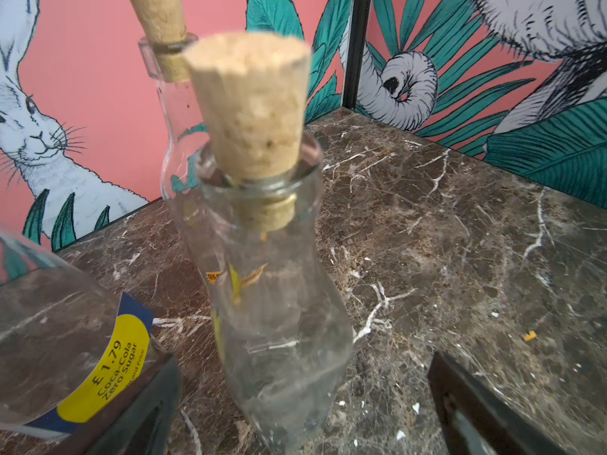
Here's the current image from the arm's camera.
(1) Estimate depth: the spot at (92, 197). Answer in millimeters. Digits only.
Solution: 393
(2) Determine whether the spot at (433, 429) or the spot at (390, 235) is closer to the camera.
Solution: spot at (433, 429)
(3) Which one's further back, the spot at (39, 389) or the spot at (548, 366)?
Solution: spot at (548, 366)
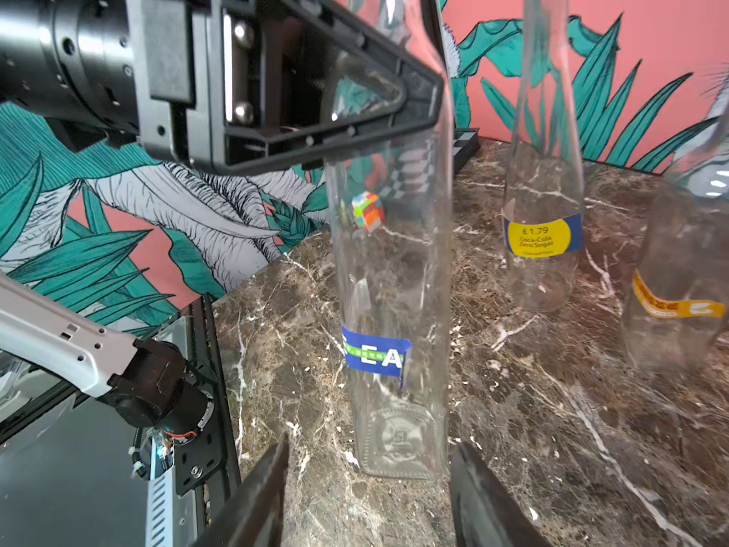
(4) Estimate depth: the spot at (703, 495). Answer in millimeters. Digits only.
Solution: 233
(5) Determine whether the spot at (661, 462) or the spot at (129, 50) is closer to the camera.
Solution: spot at (129, 50)
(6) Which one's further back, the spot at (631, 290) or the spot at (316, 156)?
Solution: spot at (631, 290)
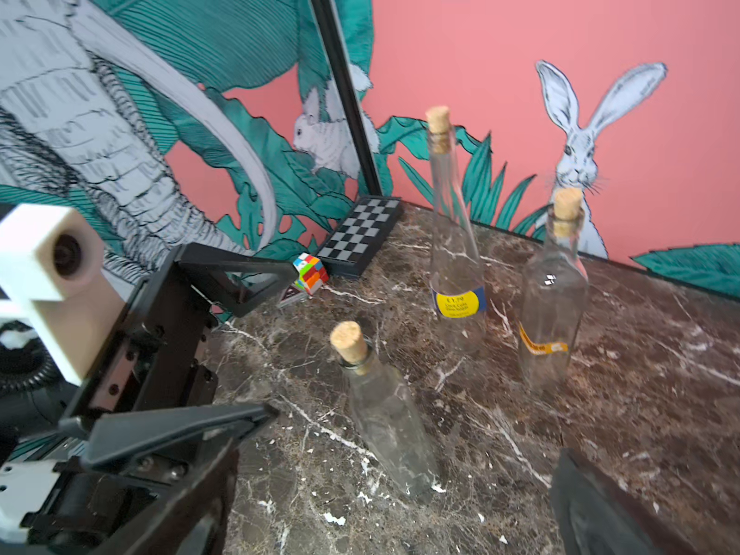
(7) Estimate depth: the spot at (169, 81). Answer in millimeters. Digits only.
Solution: 570
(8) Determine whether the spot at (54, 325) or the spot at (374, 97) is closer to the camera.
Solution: spot at (54, 325)
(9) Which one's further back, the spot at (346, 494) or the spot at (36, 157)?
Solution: spot at (36, 157)
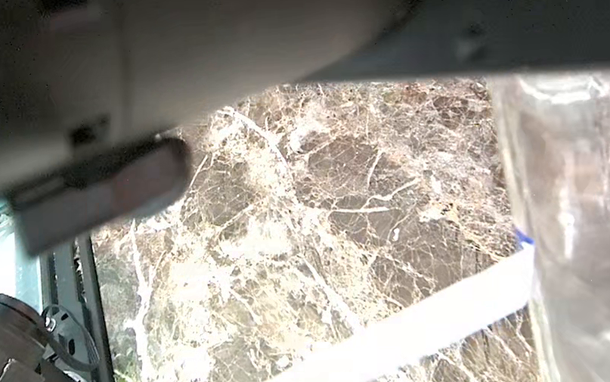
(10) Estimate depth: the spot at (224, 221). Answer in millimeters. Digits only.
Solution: 469
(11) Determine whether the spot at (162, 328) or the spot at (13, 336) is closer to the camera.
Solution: spot at (13, 336)
